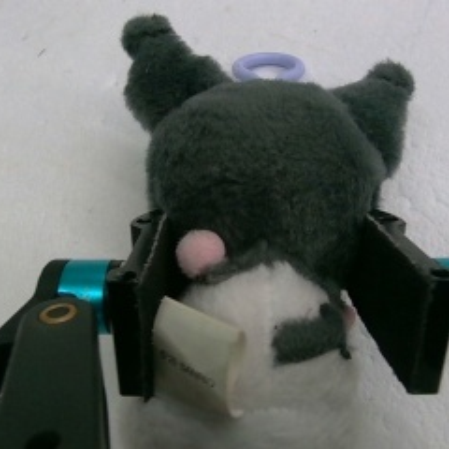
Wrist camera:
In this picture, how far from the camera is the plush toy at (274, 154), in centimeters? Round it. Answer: Roughly 8 centimeters.
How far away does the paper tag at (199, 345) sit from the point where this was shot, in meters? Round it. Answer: Roughly 0.07 meters from the viewpoint.
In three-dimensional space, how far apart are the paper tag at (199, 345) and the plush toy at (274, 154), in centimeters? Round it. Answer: About 4 centimeters, straight-line.
